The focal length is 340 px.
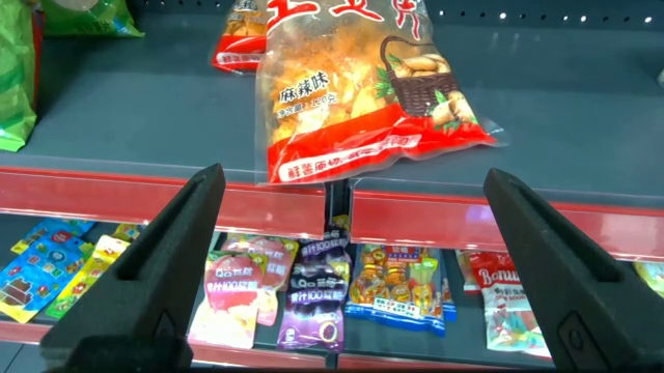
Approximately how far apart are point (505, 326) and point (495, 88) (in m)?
0.377

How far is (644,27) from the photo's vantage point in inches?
16.32

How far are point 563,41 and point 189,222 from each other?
0.475m

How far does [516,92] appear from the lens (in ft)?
1.056

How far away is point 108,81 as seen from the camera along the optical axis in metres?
0.347

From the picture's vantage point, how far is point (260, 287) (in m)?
0.560

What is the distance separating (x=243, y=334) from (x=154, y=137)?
363 mm

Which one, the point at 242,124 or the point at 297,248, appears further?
the point at 297,248

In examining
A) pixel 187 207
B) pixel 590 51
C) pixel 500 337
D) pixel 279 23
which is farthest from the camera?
pixel 500 337

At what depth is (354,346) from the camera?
20.02 inches

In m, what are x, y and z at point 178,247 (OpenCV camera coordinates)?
(-0.039, 0.014, 0.087)

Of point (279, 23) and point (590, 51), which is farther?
point (590, 51)

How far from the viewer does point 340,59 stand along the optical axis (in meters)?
0.231

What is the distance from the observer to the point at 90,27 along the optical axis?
0.392 m

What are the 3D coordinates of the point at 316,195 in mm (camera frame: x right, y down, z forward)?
(-9, 2, 239)

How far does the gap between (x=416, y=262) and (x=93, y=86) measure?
19.93 inches

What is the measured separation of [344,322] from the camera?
52.8cm

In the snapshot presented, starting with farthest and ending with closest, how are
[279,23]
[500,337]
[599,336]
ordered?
1. [500,337]
2. [279,23]
3. [599,336]

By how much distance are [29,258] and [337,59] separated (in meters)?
0.632

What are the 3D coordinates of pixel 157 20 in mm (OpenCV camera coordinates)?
(-226, -225, 436)

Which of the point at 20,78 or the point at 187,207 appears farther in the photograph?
the point at 20,78

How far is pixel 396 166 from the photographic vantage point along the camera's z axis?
0.248m

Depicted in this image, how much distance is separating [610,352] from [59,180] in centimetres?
34.2
